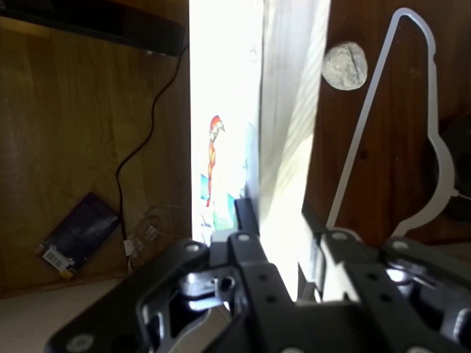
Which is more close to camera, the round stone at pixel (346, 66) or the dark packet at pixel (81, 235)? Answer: Looking at the round stone at pixel (346, 66) and the dark packet at pixel (81, 235), what sits nearer the lens is the round stone.
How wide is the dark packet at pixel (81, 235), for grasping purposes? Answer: A gripper closing on the dark packet at pixel (81, 235) needs an opening of about 11.0 centimeters.
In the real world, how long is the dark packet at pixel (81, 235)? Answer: The object referred to as the dark packet at pixel (81, 235) is roughly 19.4 centimeters long.
